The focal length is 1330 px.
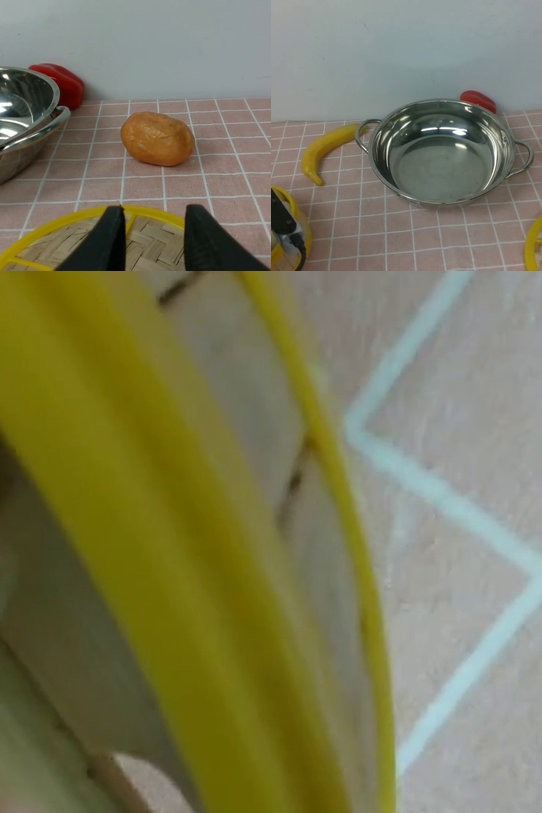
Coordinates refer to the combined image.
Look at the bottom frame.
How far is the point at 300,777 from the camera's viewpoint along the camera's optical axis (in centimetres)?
8.3

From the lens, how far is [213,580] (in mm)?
78

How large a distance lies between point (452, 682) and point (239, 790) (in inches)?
5.02

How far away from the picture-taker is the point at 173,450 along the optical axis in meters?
0.076

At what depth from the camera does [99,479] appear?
7.3cm

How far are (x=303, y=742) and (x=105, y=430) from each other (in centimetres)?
2.4

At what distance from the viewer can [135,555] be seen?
2.96 inches

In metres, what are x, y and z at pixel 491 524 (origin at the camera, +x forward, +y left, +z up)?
(0.196, -0.032, 0.003)

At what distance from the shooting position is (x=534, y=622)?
203 mm

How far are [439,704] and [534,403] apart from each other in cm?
4.9

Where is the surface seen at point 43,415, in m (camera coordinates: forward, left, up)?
(0.072, 0.012, 0.007)

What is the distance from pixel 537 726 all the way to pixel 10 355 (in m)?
0.153

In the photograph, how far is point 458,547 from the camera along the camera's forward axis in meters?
0.197

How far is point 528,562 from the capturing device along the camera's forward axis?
19.9cm
